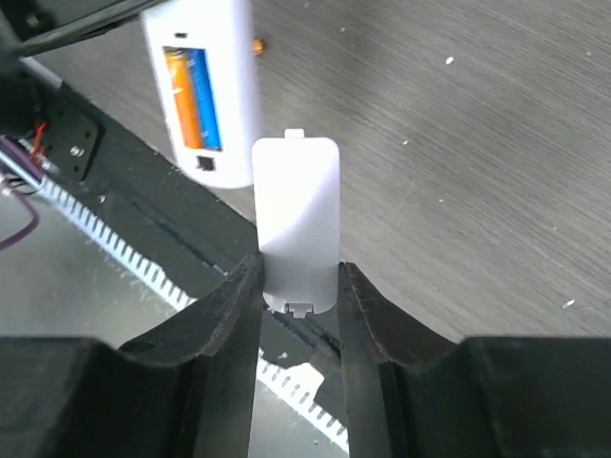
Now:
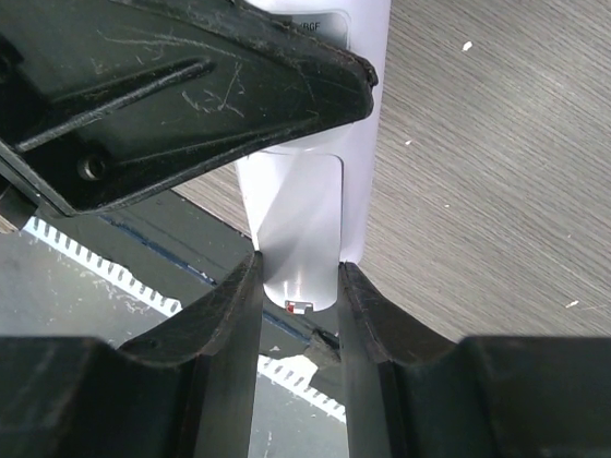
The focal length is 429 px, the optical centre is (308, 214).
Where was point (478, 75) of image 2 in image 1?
[460, 83]
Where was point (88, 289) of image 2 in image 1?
[125, 290]
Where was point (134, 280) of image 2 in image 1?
[166, 281]
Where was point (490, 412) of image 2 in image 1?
on the gripper
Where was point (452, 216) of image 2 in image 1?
[446, 210]
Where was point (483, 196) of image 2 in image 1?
[473, 190]
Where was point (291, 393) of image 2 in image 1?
[296, 412]
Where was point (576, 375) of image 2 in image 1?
on the gripper
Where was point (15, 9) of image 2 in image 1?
out of view
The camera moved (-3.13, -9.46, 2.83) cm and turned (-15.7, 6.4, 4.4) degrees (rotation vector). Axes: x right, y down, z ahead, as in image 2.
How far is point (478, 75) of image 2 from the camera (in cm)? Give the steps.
Match in image 1: (460, 83)
Lens distortion: small
With the camera's turn undone = (460, 83) rotated by (15.7, -6.4, -4.4) degrees = (408, -65)
Shift in y = -65 - 75 = -140 px
Pixels from centre = -65 - 214 = -279 px
Depth = (focal length * move down - pixels from centre * move ahead) / shift = (429 * (-9.46) - (-279) * 2.83) / (-140) = (-4058.34 - (-789.57)) / (-140) = -3268.77 / (-140) = 23.3 cm
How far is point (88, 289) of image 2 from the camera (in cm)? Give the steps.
Match in image 1: (125, 290)
Lens distortion: small
With the camera's turn undone = (125, 290) rotated by (15.7, -6.4, -4.4) degrees = (71, 189)
Shift in y = 189 - 289 = -100 px
Pixels from centre = 189 - 214 = -25 px
Depth = (focal length * move down - pixels from centre * move ahead) / shift = (429 * (-9.46) - (-25) * 2.83) / (-100) = (-4058.34 - (-70.75)) / (-100) = -3987.59 / (-100) = 39.9 cm
